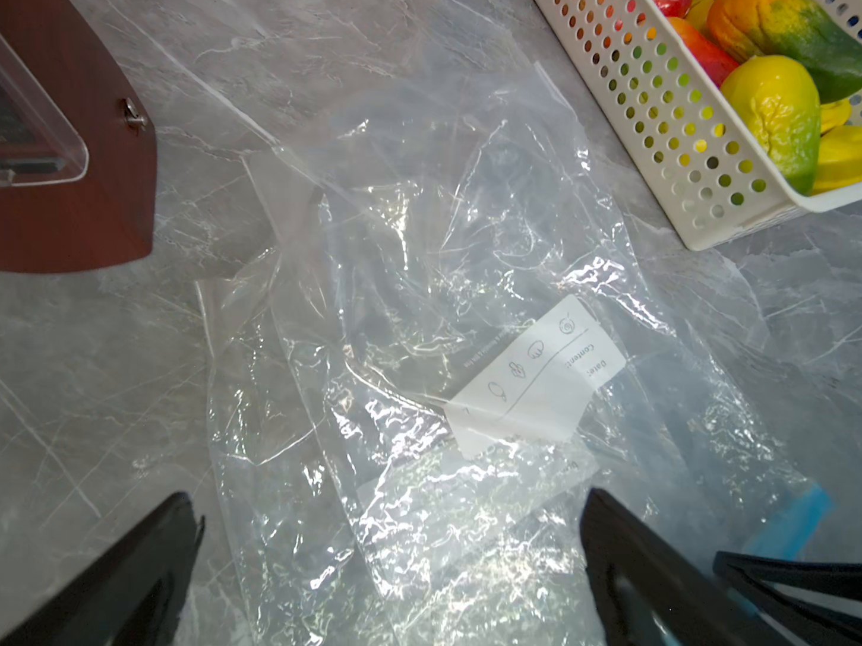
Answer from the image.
What horizontal-and-vertical displacement aligns the gripper with the mango at pixel (769, 91)?
=> right: 0.276 metres, then up: 0.075 metres
Could you work out how far sideways the hand has to go to line up with the white label?
=> right: 0.087 metres
